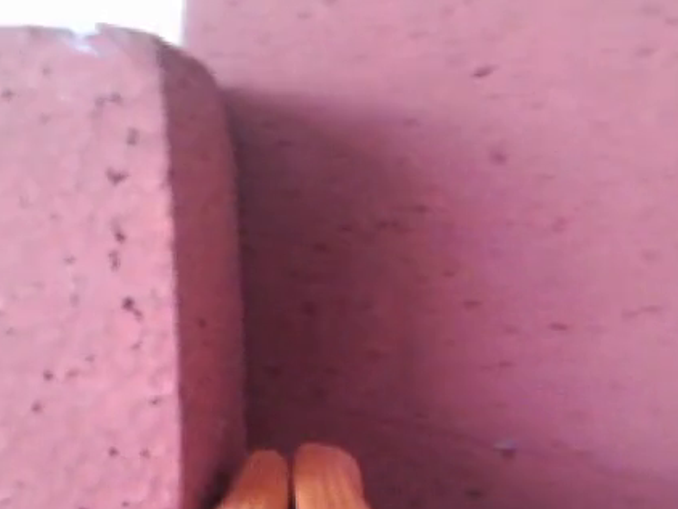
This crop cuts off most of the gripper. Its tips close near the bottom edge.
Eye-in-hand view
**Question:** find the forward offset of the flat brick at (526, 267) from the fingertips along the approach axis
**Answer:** That'd be 2.9 centimeters.

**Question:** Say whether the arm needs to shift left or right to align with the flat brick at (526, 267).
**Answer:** Should be right.

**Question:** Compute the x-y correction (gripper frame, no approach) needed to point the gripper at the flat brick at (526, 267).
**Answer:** It's 4.1 centimeters to the right and 2.8 centimeters up in the gripper's frame.

